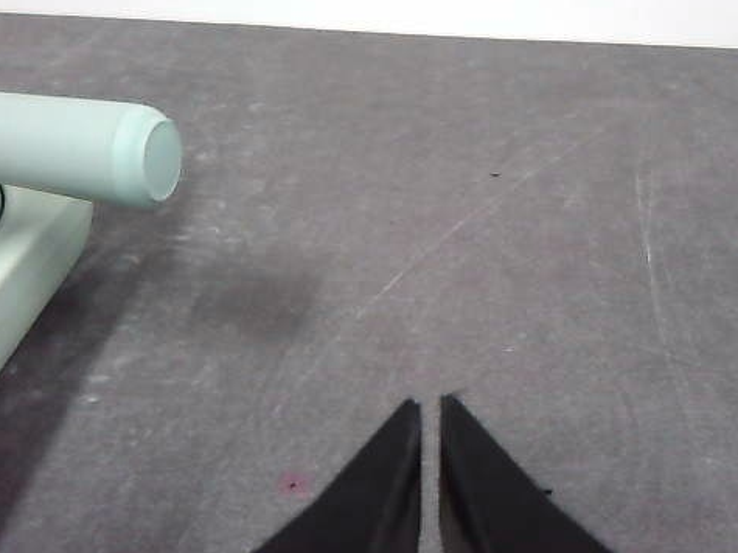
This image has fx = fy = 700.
[request] Nearer to camera: the spot at [135, 441], or the spot at [334, 239]?
[reply] the spot at [135, 441]
[request] what is distance of the spot at [106, 292] to the camera
Answer in inches.
[reply] 13.4 inches
[request] How far back from the lens is the spot at [218, 266] in inches?
[reply] 14.2 inches
[request] Which lies at the greater depth: the spot at [407, 19] or the spot at [11, 246]?
[reply] the spot at [407, 19]
[request] depth of the spot at [5, 443]
Answer in inches.
[reply] 10.6 inches
